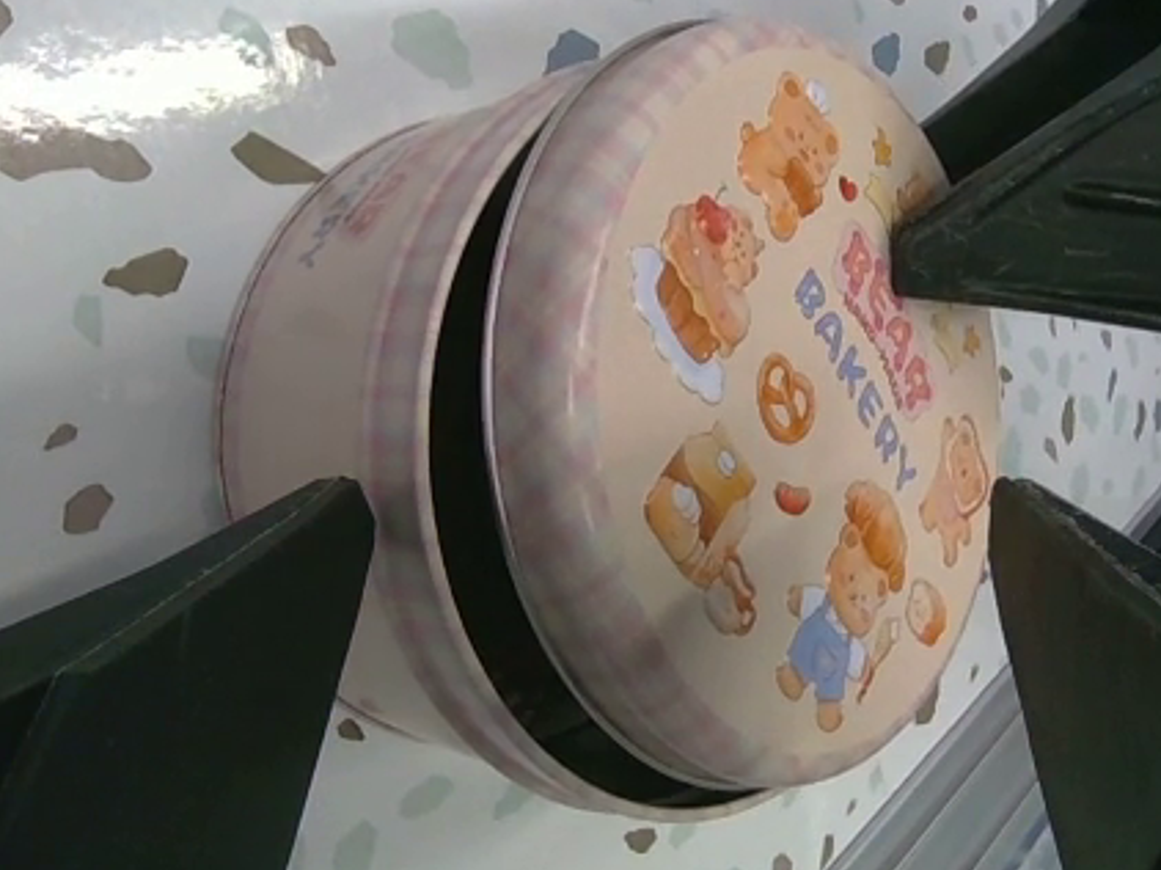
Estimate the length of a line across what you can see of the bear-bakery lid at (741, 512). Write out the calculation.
Real size ≈ 11.9 cm
Edge pixels: (741, 23), (741, 786)
Size in pixels = 786 - 23 = 763 px
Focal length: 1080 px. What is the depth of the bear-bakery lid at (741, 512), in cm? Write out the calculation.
Depth = focal length · real size / size in pixels = 1080 · 11.9 / 763 = 16.8 cm
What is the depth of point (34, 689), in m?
0.08
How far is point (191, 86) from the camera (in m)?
0.19
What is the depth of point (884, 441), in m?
0.20
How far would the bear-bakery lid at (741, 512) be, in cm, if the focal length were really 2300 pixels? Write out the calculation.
Depth = focal length · real size / size in pixels = 2300 · 11.9 / 763 = 35.9 cm
